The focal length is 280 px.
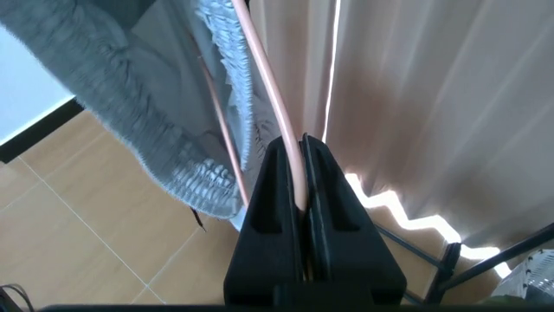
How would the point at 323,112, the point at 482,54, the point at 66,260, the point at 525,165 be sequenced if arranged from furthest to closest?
the point at 66,260 > the point at 323,112 > the point at 525,165 > the point at 482,54

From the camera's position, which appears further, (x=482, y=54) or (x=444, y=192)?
(x=444, y=192)

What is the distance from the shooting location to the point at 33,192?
1.352m

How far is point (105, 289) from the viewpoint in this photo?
1.077m

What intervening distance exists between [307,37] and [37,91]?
1533 mm

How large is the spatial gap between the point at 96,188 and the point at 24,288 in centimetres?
45.7

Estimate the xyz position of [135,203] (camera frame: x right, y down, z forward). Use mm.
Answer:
(-644, 208, 1269)

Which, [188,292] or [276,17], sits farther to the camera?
[188,292]

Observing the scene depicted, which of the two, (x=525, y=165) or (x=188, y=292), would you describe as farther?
(x=188, y=292)

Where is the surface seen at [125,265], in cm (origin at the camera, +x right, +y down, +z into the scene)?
(-61.2, 43.5, 112.0)

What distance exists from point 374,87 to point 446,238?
689 millimetres

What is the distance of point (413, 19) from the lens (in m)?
0.565

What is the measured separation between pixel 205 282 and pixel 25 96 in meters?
1.343

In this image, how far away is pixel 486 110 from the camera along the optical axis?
0.623 meters

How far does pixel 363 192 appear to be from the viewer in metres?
1.156

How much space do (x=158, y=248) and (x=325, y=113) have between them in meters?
0.852

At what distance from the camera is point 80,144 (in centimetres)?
149.2

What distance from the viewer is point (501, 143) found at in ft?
2.247

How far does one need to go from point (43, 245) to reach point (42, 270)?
113 mm

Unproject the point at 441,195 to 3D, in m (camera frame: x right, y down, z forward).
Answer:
(0.546, 0.127, 0.934)

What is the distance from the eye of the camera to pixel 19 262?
116.9 centimetres

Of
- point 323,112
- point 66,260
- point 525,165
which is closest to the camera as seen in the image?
point 525,165

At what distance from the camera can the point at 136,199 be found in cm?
127.7
